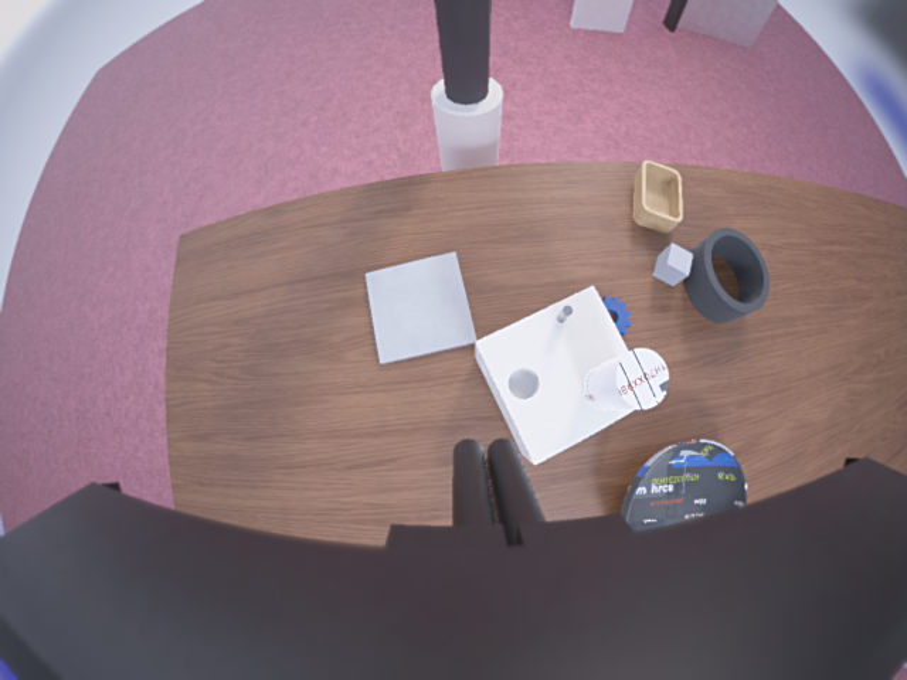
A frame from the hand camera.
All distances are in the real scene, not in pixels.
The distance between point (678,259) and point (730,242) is 9cm.
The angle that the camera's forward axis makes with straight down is 12°.
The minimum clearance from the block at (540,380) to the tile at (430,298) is 1cm.
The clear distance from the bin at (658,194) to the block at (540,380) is 14cm.
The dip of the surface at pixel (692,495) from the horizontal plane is 0°.
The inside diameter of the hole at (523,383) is 2cm.
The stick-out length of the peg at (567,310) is 2cm.
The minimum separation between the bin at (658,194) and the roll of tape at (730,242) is 3cm.
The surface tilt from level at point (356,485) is 0°.
